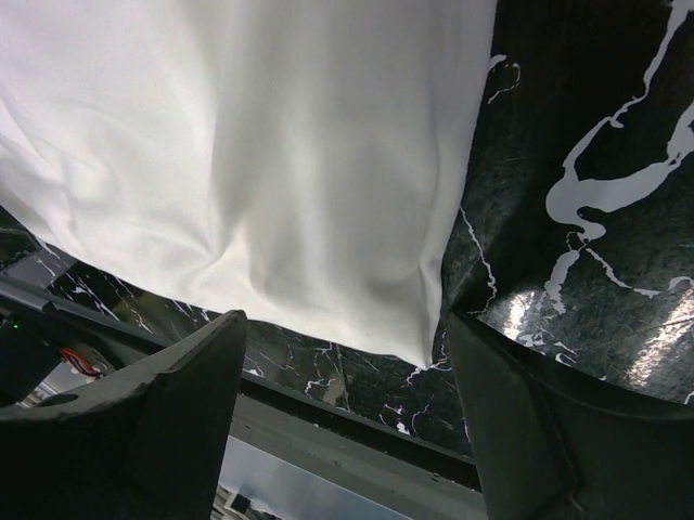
**Going 0.02m along the direction the fingers point: short of the white cloth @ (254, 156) still?**
No

**What's the left-right separation from the fingertips to the white cloth? Use metres.**
0.023 left

